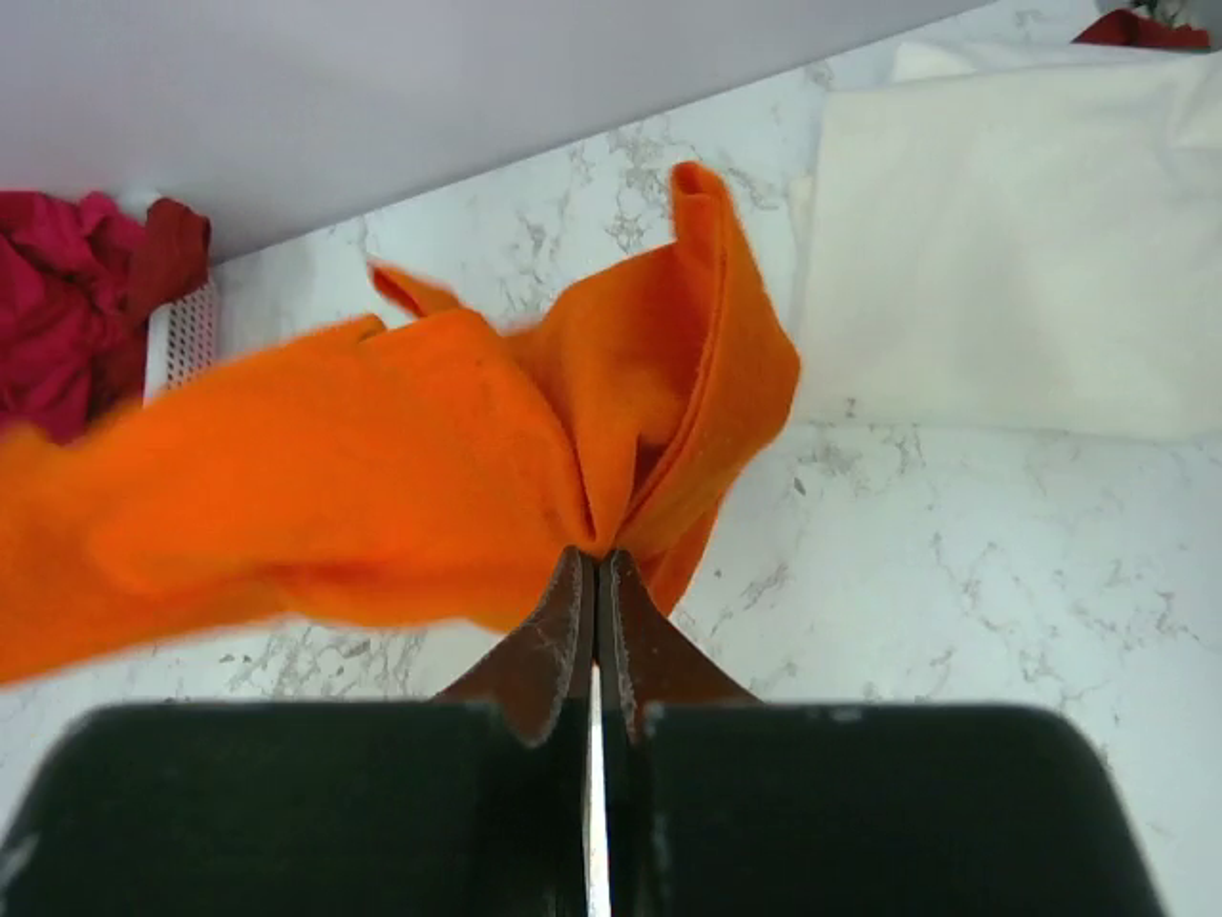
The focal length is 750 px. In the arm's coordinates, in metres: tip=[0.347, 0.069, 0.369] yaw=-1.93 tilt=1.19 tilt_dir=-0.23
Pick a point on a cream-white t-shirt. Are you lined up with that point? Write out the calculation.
Cream-white t-shirt: pixel (1012, 249)
Spot straight below the gripper: (779, 652)
Gap right in the image: about 0.154 m
Gap up in the image: about 0.212 m
Image right, in the arm's axes = (cos(yaw), sin(yaw)) = (cos(-1.93), sin(-1.93)) = (-0.352, -0.936)
Image up, in the arm's axes = (-sin(yaw), cos(yaw)) = (0.936, -0.352)
Move = gap right * image right + gap up * image up = 0.154 * (-0.352, -0.936) + 0.212 * (0.936, -0.352) = (0.144, -0.219) m
Target = tip + move = (0.347, 0.069) + (0.144, -0.219) = (0.491, -0.150) m
Length of the move = sqrt(0.144^2 + (-0.219)^2) = 0.262 m
Lined up (within 0.02 m)? 0.262 >= 0.02, so no
